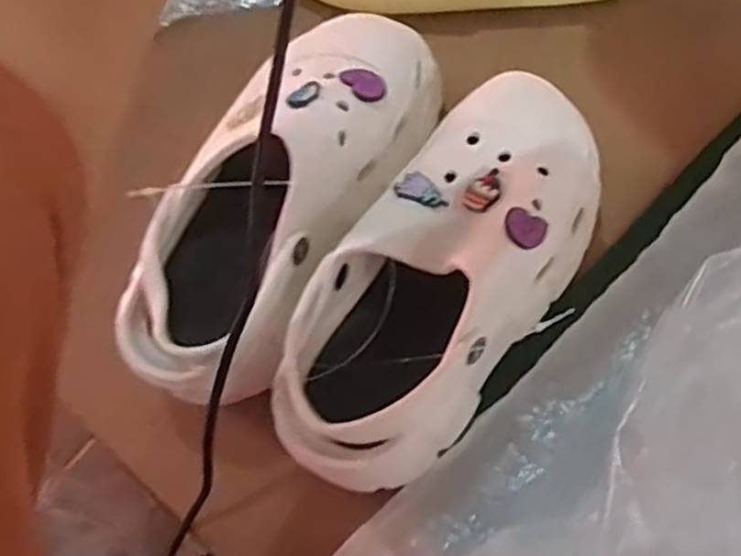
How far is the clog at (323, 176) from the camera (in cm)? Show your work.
Edges: (390, 17), (155, 386)
True span ≈ 23.7 cm
Apparent span = √((390 − 155)² + (386 − 17)²) = 437 px
Focal length ≈ 720 px
Distance from the camera = focal length × true span / apparent span = 720 × 23.7 / 437 = 39.0 cm
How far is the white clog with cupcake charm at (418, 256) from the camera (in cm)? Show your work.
Edges: (569, 101), (304, 469)
True span ≈ 24.5 cm
Apparent span = √((569 − 304)² + (469 − 101)²) = 453 px
Distance from the camera = focal length × true span / apparent span = 720 × 24.5 / 453 = 38.9 cm
